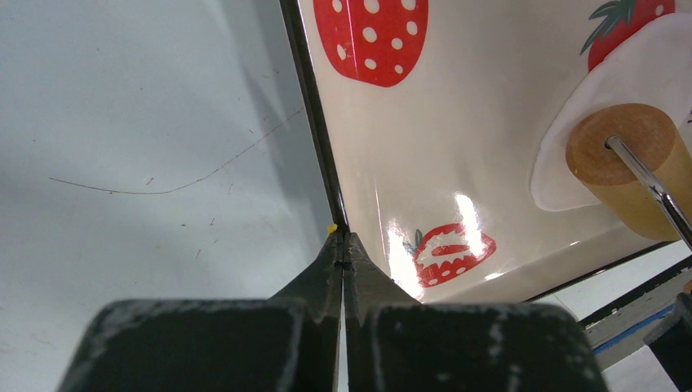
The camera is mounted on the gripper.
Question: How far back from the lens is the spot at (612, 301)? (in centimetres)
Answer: About 30.4cm.

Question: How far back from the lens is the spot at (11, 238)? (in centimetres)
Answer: About 12.3cm.

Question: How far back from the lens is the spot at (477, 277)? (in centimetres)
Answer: About 21.3cm.

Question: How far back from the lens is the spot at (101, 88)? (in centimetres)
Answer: About 10.8cm.

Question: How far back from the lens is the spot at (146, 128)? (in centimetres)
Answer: About 11.7cm.

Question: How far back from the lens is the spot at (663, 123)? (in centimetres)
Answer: About 15.2cm.

